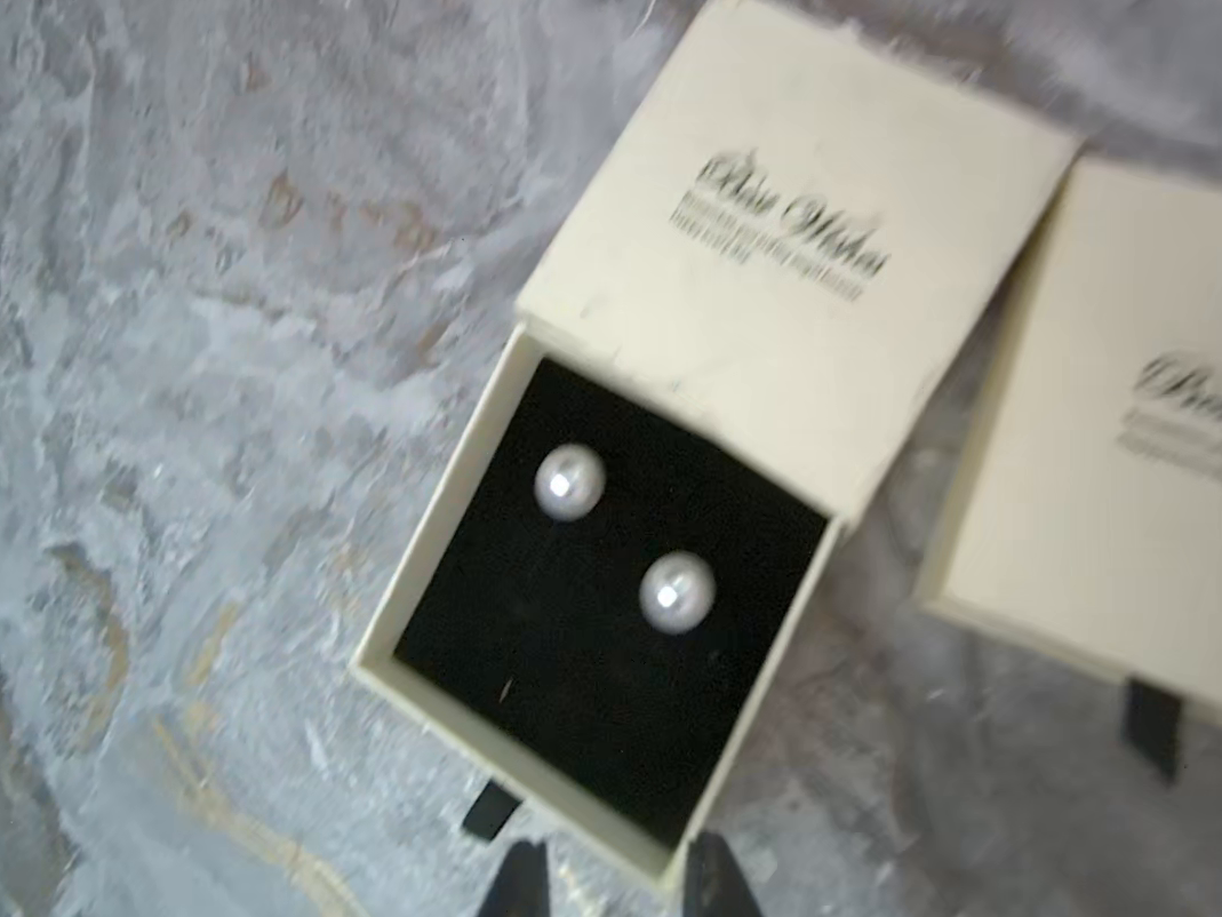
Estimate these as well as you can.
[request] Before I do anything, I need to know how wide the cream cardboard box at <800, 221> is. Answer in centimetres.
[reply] 7.7
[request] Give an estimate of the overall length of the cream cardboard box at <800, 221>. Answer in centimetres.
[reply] 15.3
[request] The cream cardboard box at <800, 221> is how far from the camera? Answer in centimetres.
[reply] 15.0
